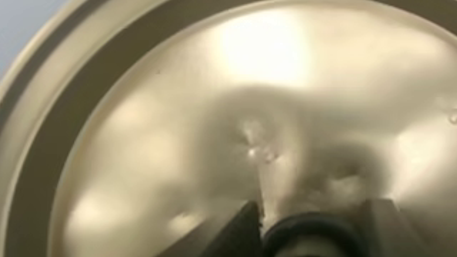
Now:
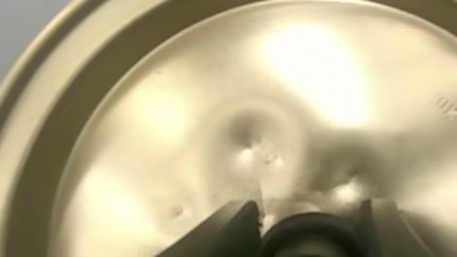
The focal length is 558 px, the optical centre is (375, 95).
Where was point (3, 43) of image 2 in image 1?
hidden
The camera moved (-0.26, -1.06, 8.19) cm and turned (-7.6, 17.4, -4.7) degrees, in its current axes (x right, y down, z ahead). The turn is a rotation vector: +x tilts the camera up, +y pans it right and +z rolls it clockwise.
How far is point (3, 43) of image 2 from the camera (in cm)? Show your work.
In image 1: hidden, so can't triangulate
Depth ≈ 28.6 cm
